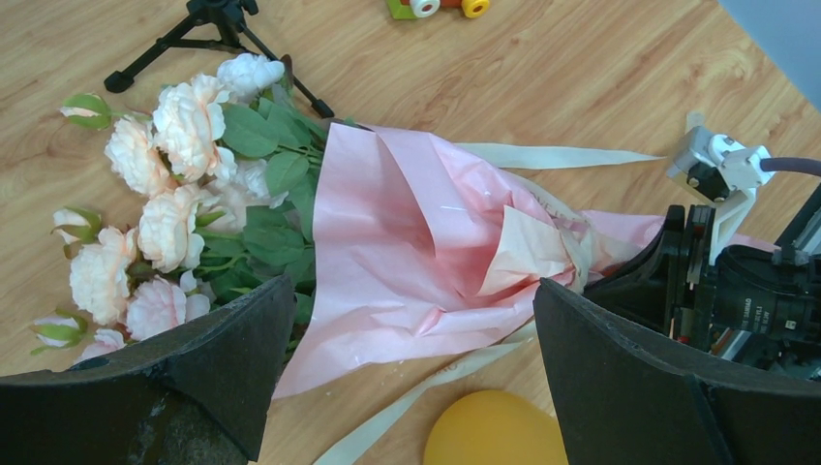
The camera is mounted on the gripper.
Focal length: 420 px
**Seen in this image, does the gripper lie left or right of the small black tripod at (172, 41)?**
right

**To avoid a collision with the pale pink wrapping paper at (388, 305), should the gripper sidestep left or right?**
right

**Down or up in the picture: which way must the pale pink wrapping paper at (388, 305) go to end up at the small black tripod at (172, 41)?**
up

